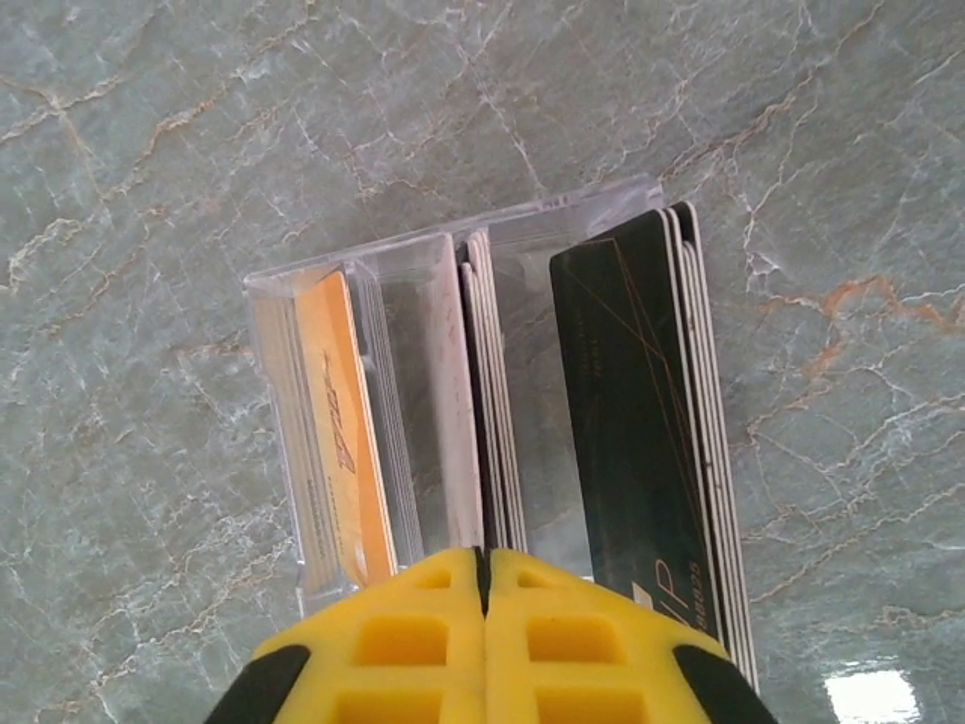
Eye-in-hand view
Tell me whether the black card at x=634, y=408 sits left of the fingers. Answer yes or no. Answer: No.
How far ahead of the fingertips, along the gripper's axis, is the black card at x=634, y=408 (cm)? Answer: 3.1 centimetres.
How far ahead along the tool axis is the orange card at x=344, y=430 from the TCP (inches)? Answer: 2.5 inches.
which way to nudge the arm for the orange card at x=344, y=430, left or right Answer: Left.
